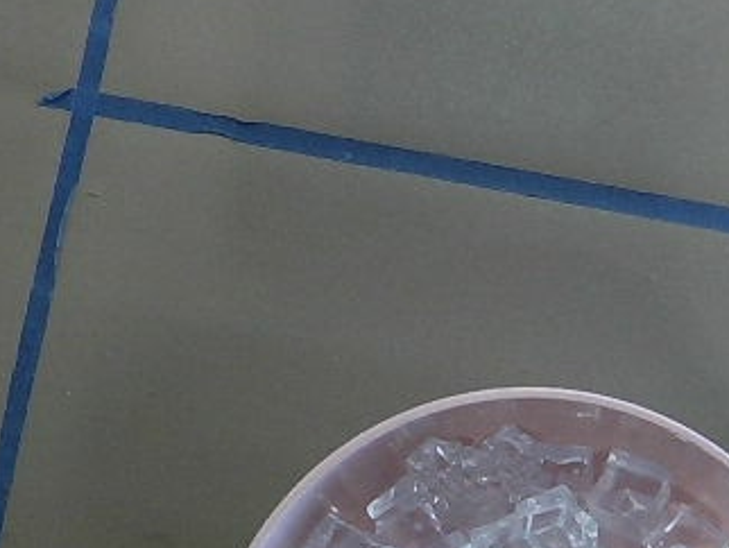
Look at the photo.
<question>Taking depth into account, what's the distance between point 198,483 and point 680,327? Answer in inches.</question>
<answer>My estimate is 8.1 inches.</answer>
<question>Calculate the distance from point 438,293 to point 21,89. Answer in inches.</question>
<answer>Roughly 7.7 inches.</answer>
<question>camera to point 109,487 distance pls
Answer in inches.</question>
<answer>Somewhere near 16.9 inches.</answer>
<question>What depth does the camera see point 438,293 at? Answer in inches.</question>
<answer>It's about 16.8 inches away.</answer>
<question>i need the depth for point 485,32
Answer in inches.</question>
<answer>Around 17.2 inches.</answer>
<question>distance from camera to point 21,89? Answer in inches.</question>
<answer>Approximately 17.8 inches.</answer>
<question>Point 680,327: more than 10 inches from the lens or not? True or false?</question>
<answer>True.</answer>
